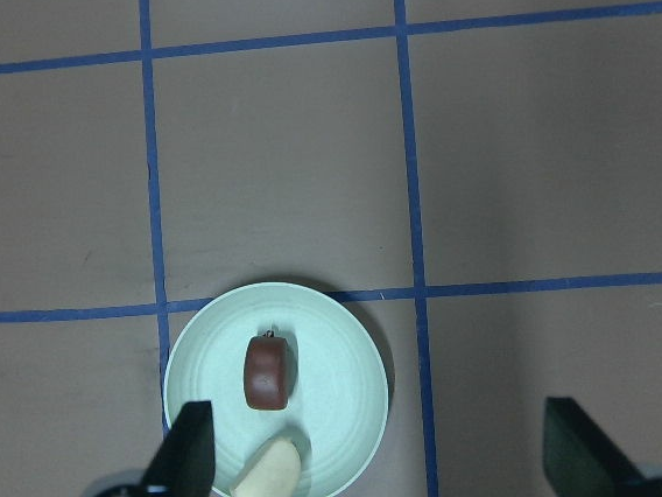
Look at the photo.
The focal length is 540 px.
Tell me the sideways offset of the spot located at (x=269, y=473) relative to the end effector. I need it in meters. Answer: left: 0.067
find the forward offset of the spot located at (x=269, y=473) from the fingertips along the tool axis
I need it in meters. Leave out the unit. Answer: 0.282
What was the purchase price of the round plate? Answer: The price of the plate cannot be determined from the photo.
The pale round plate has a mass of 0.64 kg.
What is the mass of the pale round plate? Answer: The mass of the pale round plate is 0.64 kg.
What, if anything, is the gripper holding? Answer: It is holding nothing.
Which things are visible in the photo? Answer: The photo shows a pale round plate, a brown object with a small stem-like tip, a cream-coloured object, dark gripper fingers and a grey surface marked with blue lines.
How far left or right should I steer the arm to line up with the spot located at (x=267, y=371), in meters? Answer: left: 0.069
